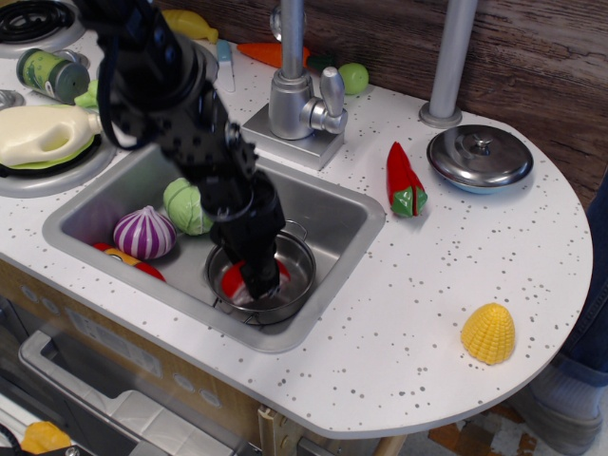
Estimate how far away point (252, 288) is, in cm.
46.3
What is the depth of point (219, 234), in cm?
48.3
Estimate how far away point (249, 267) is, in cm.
45.5
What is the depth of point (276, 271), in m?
0.465
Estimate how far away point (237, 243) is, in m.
0.445
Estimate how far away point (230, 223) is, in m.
0.425
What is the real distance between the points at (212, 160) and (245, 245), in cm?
8.1
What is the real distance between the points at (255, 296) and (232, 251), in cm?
4.9
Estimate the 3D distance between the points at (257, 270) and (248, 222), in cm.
3.7
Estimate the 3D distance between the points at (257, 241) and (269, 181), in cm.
5.1
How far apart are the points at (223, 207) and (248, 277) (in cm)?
6.5
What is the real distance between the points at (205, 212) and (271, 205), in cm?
5.0
